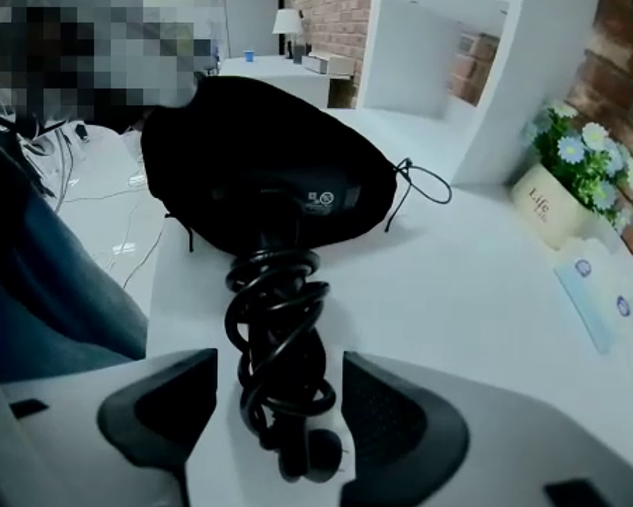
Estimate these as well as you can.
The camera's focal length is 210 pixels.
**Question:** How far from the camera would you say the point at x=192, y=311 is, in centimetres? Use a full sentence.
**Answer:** Measured from the camera, the point at x=192, y=311 is 14.1 cm away.

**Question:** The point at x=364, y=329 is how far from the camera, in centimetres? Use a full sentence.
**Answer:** From the lens, the point at x=364, y=329 is about 15.5 cm away.

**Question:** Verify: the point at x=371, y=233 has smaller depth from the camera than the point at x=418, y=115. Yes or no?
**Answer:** yes

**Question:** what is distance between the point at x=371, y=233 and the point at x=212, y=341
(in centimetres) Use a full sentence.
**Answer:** The point at x=371, y=233 and the point at x=212, y=341 sit about 17.0 cm from each other.

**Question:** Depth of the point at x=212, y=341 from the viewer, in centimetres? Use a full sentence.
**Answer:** The range from the camera to the point at x=212, y=341 is 13.2 cm.

